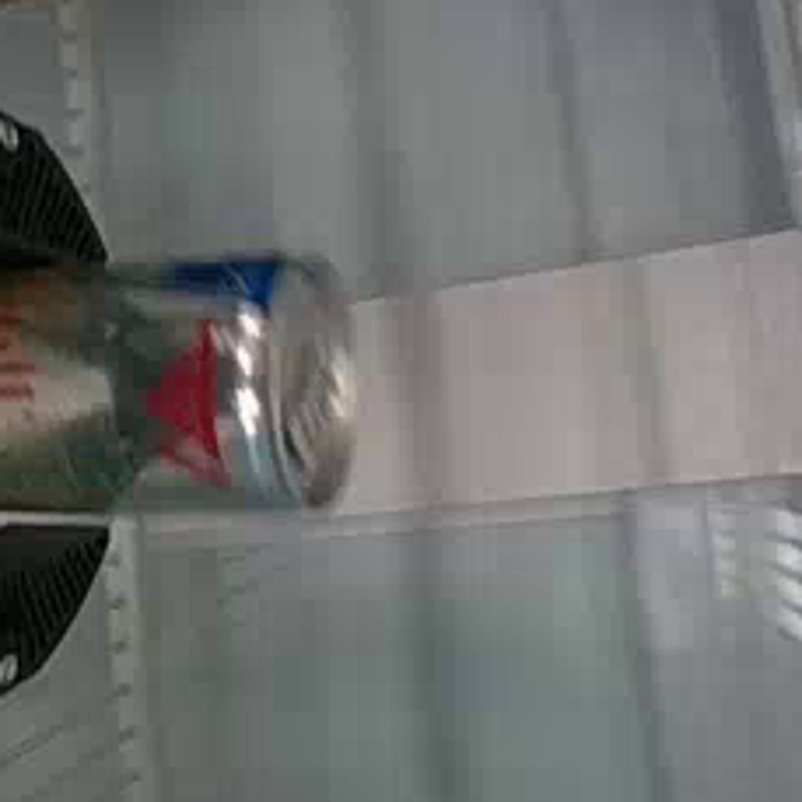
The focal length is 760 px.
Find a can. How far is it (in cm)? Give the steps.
Location: (57, 390)
Endpoints: (36, 271), (40, 510)
Size in the image = √((40 - 36)² + (510 - 271)²) = 239 px
Real size ≈ 4.9 cm
Depth = focal length × real size / size in the image = 760 × 4.9 / 239 = 15.6 cm
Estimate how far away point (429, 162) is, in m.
0.309
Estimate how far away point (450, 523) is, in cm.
29.9
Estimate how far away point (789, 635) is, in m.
0.270
